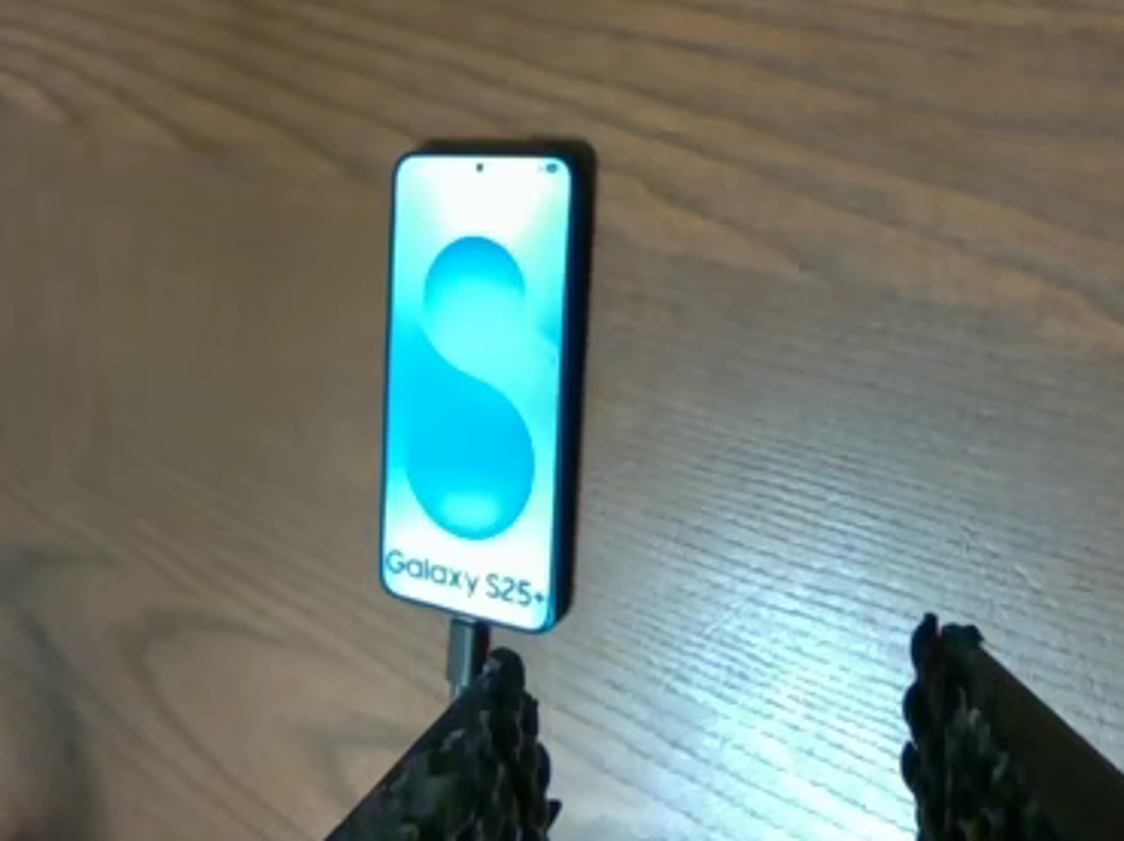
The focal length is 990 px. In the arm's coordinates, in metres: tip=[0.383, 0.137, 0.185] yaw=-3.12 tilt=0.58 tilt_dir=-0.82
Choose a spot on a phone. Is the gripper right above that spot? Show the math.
Phone: at (490, 198)
Where the gripper would land: (977, 502)
Offset right in the image ≈ -0.153 m
Offset up in the image ≈ 0.091 m
Image right, in the arm's axes = (cos(yaw), sin(yaw)) = (cos(-3.12), sin(-3.12)) = (-1.000, -0.022)
Image up, in the arm's axes = (-sin(yaw), cos(yaw)) = (0.022, -1.000)
Move = offset right × image right + offset up × image up = -0.153 × (-1.000, -0.022) + 0.091 × (0.022, -1.000) = (0.155, -0.088) m
Target = tip + move = (0.383, 0.137) + (0.155, -0.088) = (0.538, 0.049) m
Length of the move = √(0.155² + (-0.088)²) = 0.178 m
Lined up (within 0.02 m)? 0.178 ≥ 0.02, so no
